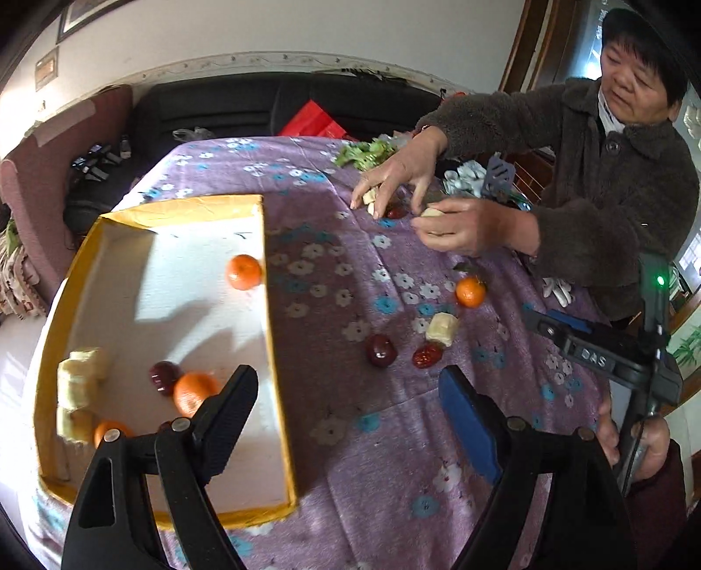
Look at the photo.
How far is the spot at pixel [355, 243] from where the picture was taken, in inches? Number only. 12.7
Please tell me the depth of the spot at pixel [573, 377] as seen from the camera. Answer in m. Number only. 0.254
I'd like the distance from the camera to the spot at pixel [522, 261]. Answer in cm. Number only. 37.4
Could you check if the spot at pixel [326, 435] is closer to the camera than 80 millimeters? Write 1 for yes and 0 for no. 0
